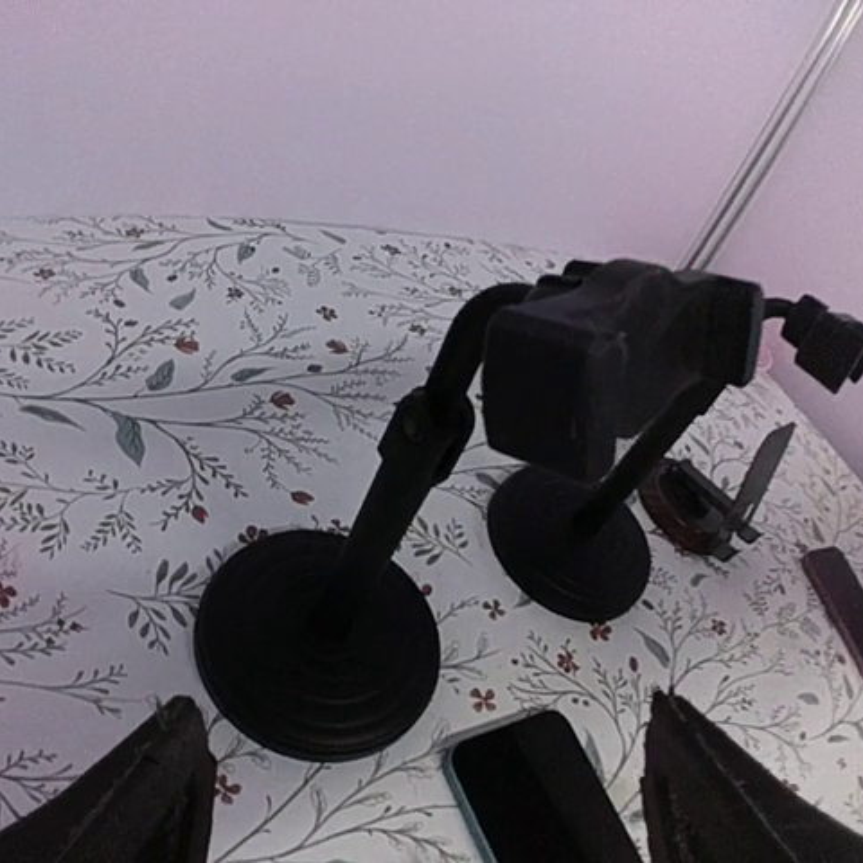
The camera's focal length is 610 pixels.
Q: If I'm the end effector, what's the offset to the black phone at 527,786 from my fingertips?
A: right 4.6 centimeters, down 16.2 centimeters, forward 8.4 centimeters
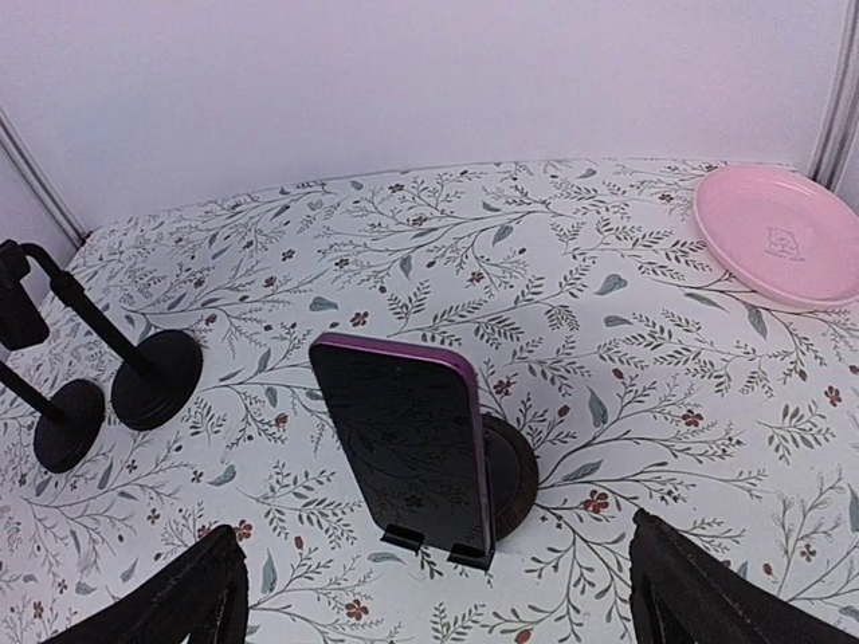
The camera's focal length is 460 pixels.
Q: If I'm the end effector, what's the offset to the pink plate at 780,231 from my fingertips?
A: right 34.1 centimeters, up 1.6 centimeters, forward 29.0 centimeters
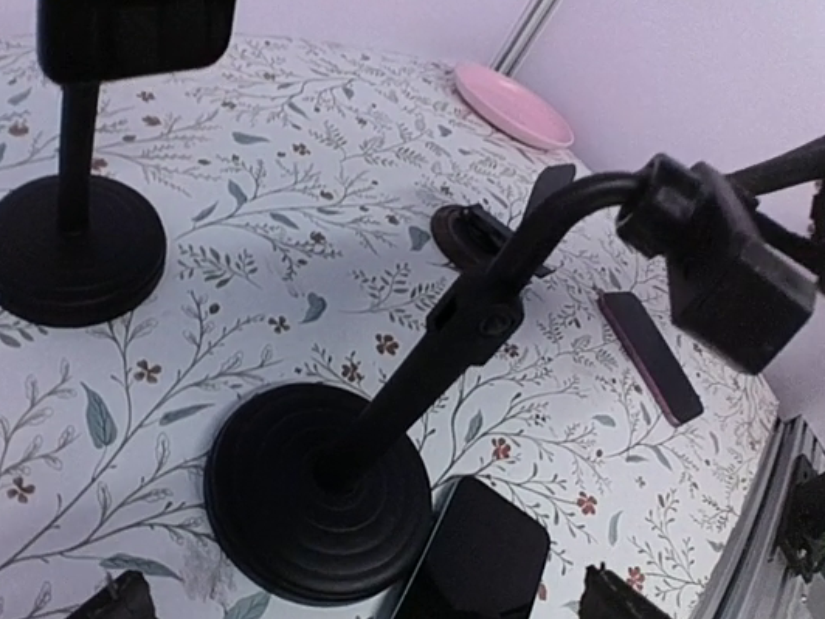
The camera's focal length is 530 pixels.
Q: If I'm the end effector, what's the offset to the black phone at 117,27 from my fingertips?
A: left 7.8 centimeters, up 11.8 centimeters, forward 9.9 centimeters
